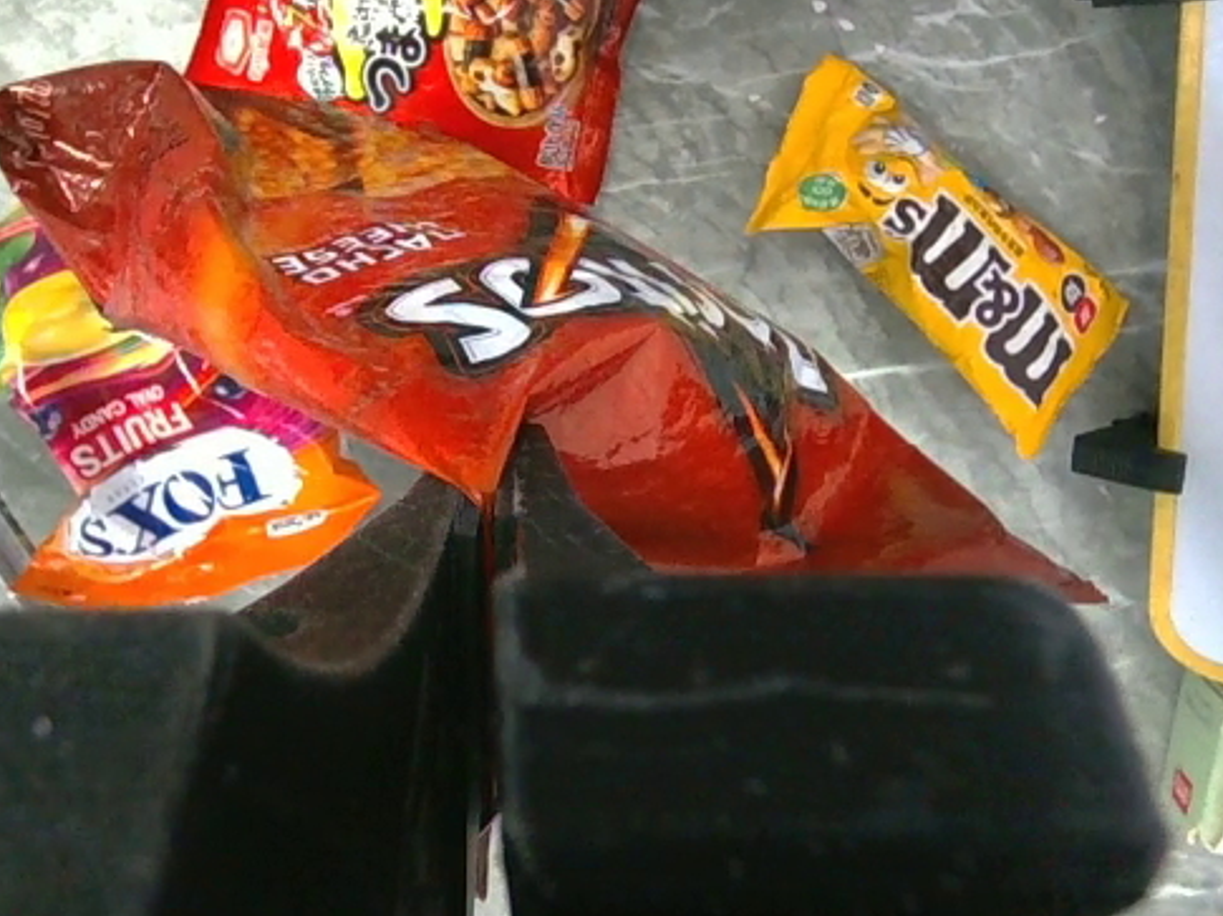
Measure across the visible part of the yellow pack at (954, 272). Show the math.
Real size ≈ 12.4 cm
Endpoints: (786, 134), (1082, 378)
Size in the image = √((1082 - 786)² + (378 - 134)²) = 384 px
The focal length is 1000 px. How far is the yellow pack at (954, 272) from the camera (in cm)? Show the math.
Depth = focal length · real size / size in the image = 1000 · 12.4 / 384 = 32.3 cm
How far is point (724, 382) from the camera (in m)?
0.169
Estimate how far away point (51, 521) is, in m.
0.394
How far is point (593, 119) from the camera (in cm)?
32.2
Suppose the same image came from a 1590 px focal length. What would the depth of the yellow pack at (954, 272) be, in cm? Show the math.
Depth = focal length · real size / size in the image = 1590 · 12.4 / 384 = 51.3 cm
